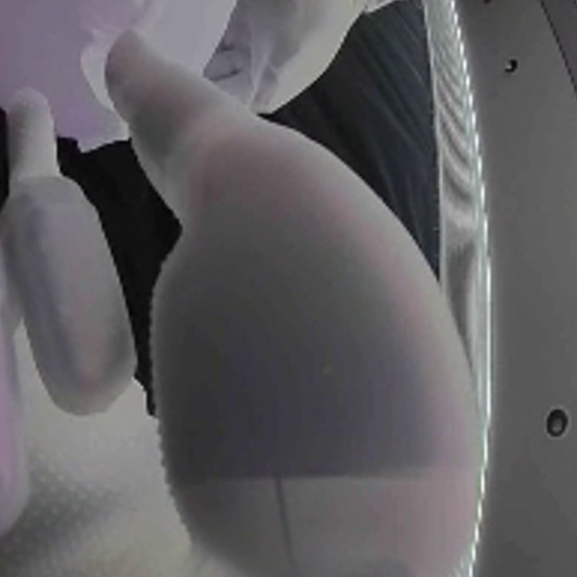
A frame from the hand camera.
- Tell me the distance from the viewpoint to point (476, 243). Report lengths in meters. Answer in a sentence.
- It's 1.69 meters away.
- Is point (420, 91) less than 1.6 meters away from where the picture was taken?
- no
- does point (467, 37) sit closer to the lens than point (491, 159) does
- no
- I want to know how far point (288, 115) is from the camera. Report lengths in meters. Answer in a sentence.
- Point (288, 115) sits about 1.15 meters away.
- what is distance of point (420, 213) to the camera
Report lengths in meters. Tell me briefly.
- 1.68 meters.
